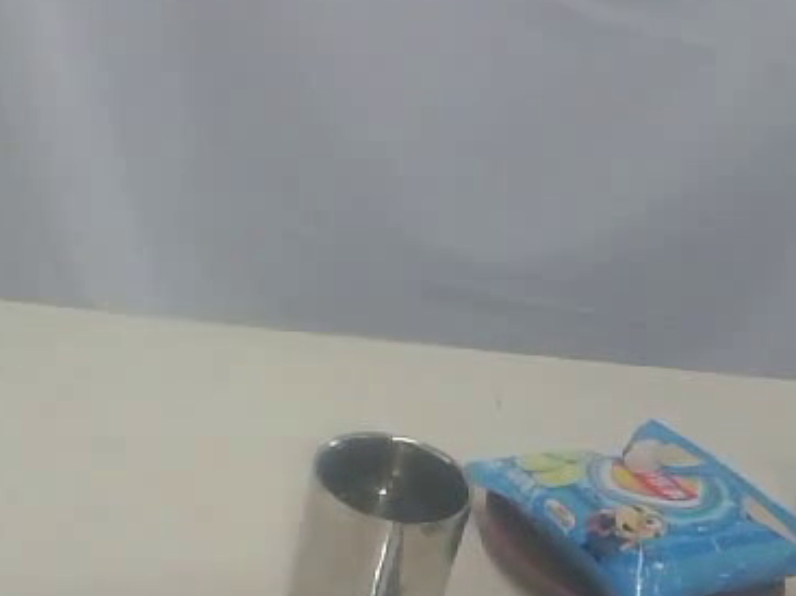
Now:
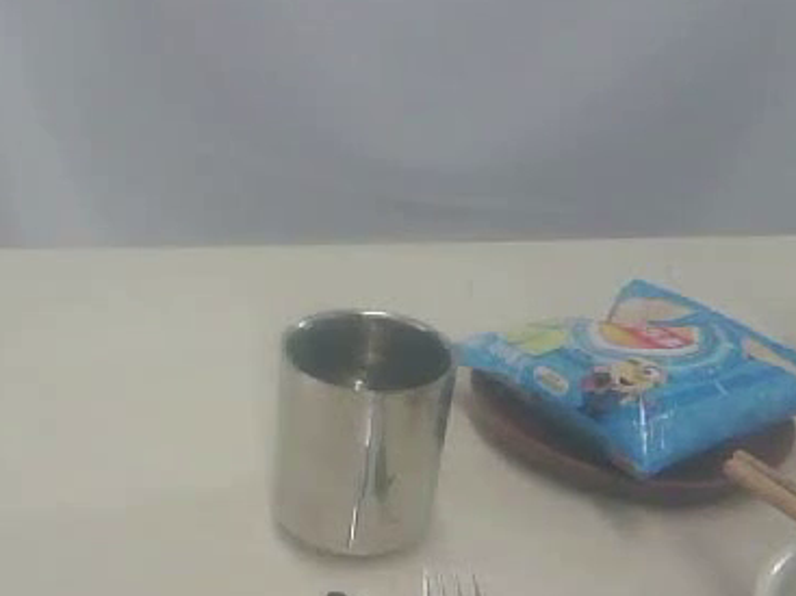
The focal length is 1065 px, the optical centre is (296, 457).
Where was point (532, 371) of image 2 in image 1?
[543, 502]
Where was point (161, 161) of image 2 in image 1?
[220, 228]
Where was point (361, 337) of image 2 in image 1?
[388, 458]
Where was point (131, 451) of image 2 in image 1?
[161, 530]
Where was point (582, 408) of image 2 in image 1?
[585, 546]
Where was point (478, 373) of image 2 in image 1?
[493, 496]
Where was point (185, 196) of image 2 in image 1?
[238, 263]
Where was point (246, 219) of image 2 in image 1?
[293, 291]
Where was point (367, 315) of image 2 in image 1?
[396, 440]
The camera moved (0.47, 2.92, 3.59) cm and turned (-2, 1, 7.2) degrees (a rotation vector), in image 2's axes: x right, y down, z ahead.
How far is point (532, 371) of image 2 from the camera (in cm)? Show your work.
Same point in image 1: (543, 502)
Lens distortion: small
Without the rotation = (543, 502) rotated by (2, -1, -7.2) degrees = (525, 435)
Parallax in y = 435 - 371 = 64 px
Pixels from centre = 435 - 457 = -22 px
Depth = (focal length · move down - pixels from centre · move ahead) / parallax = (1065 · 2.92 - (-22) · 3.59) / 64 = (3109.8 - (-78.98)) / 64 = 3188.78 / 64 = 49.8 cm
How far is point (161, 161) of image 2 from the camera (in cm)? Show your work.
Same point in image 1: (220, 228)
Lens distortion: small
Without the rotation = (220, 228) rotated by (2, -1, -7.2) degrees = (170, 201)
Parallax in y = 201 - 161 = 40 px
Pixels from centre = 201 - 457 = -256 px
Depth = (focal length · move down - pixels from centre · move ahead) / parallax = (1065 · 2.92 - (-256) · 3.59) / 40 = (3109.8 - (-919.04)) / 40 = 4028.84 / 40 = 100.7 cm
